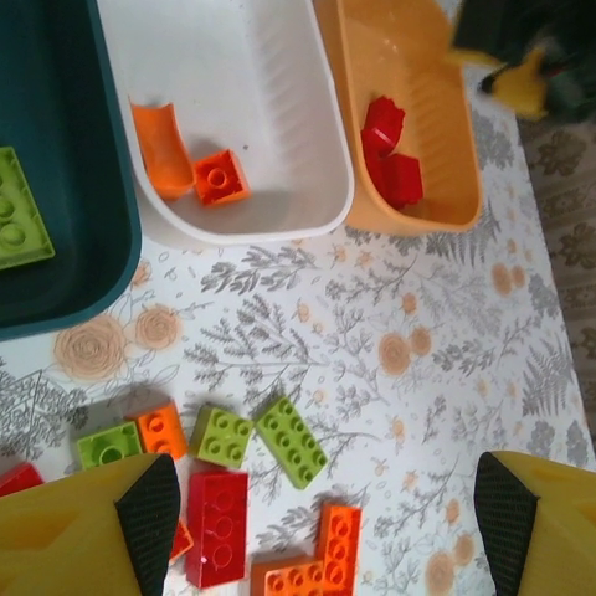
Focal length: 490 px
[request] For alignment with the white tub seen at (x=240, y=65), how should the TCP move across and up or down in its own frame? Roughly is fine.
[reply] 3 inches left, 3 inches up
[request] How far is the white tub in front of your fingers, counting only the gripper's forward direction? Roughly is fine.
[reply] 14 inches
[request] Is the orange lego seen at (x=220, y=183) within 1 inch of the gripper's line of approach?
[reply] no
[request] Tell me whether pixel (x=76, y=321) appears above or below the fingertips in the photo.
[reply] above
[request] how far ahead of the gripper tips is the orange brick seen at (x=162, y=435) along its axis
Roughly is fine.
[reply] 6 inches
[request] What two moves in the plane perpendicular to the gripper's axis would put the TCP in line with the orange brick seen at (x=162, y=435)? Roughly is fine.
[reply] 4 inches left, 5 inches down
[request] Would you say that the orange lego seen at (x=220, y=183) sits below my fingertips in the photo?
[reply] no
